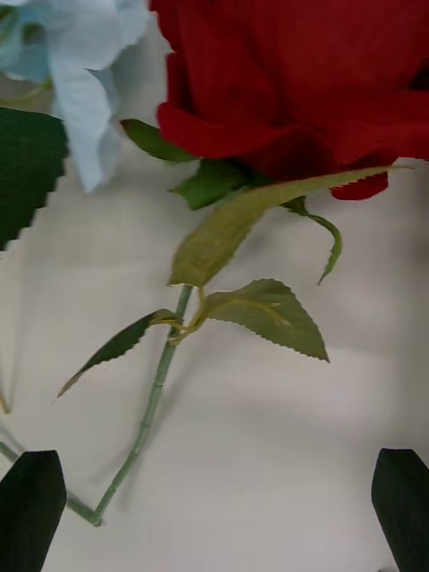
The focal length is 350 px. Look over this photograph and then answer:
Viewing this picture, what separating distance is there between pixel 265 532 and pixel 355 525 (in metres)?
0.052

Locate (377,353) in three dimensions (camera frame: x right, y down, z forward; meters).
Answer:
(0.071, 0.028, 0.149)

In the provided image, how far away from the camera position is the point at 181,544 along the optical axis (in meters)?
0.233

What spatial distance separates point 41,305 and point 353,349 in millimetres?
167

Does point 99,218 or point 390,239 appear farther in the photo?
point 99,218

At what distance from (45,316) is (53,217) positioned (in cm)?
6.0

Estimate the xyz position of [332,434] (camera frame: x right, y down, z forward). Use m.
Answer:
(0.059, 0.071, 0.169)

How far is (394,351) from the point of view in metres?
0.146

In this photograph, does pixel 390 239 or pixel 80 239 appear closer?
pixel 390 239

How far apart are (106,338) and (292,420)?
4.20 inches

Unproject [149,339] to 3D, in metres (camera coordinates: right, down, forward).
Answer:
(-0.032, 0.027, 0.185)

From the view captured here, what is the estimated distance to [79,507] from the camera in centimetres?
25.4

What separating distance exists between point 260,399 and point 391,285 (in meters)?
0.082

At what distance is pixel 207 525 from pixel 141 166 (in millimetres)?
215

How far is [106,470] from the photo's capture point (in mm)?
232

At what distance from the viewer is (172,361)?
0.184 meters

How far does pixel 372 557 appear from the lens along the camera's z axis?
0.608 feet

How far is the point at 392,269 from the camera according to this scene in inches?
5.35

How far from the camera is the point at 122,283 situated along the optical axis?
0.178 m

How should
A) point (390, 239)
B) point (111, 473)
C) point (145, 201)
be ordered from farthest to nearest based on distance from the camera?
1. point (111, 473)
2. point (145, 201)
3. point (390, 239)

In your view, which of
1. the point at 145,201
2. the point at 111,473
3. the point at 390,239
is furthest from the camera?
the point at 111,473

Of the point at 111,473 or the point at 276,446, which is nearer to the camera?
the point at 276,446

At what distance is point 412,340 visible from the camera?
0.467ft
